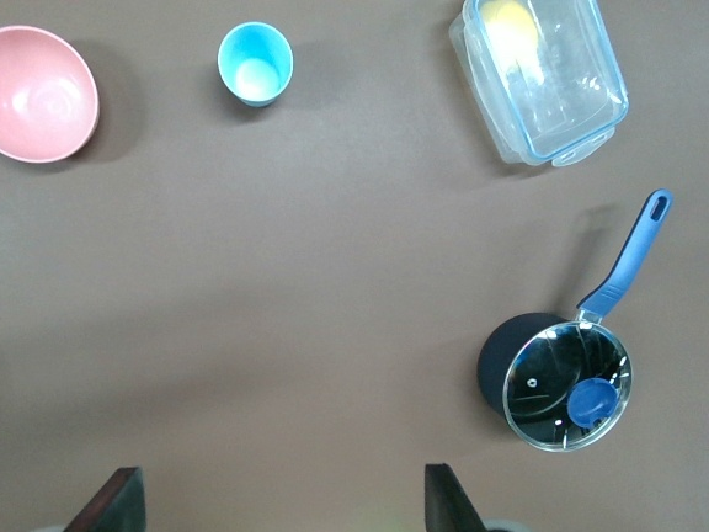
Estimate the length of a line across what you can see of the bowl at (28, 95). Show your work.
Real size ≈ 13.9 cm
Edge pixels: (28, 26), (28, 161)
Size in pixels = 161 − 26 = 135 px
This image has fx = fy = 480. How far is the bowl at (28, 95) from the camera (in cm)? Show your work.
Depth = focal length × real size ÷ size in pixels = 480 × 13.9 ÷ 135 = 49.4 cm
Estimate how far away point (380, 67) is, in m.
0.57
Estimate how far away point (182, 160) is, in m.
0.57
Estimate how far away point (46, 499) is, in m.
0.63
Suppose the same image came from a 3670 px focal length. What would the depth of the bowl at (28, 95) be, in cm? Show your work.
Depth = focal length × real size ÷ size in pixels = 3670 × 13.9 ÷ 135 = 377.9 cm
